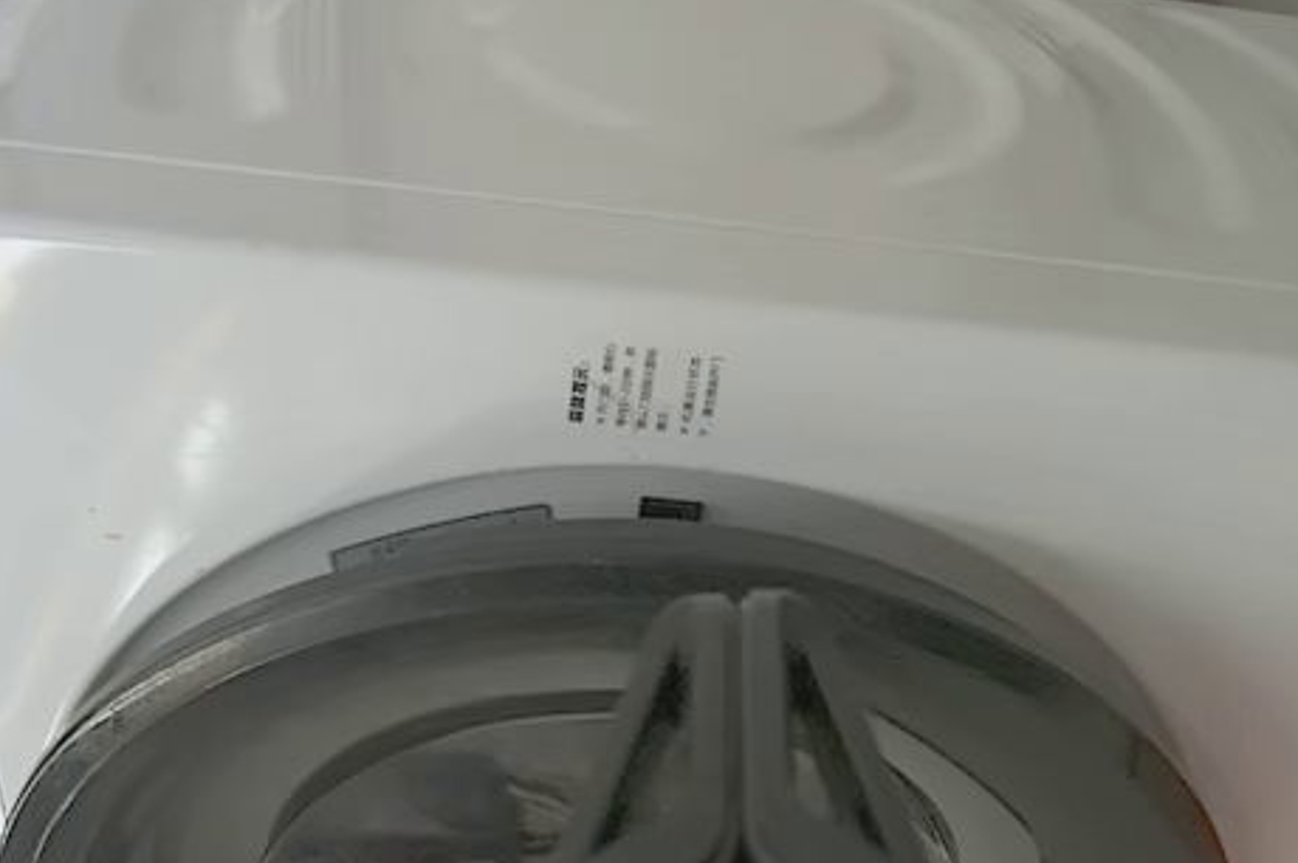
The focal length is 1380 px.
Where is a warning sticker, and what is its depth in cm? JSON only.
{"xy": [641, 390], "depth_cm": 41.5}
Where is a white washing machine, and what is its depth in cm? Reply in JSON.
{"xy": [252, 291], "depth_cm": 39.5}
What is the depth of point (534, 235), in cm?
41.0
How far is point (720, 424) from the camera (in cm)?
42.2
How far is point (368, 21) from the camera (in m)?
0.528
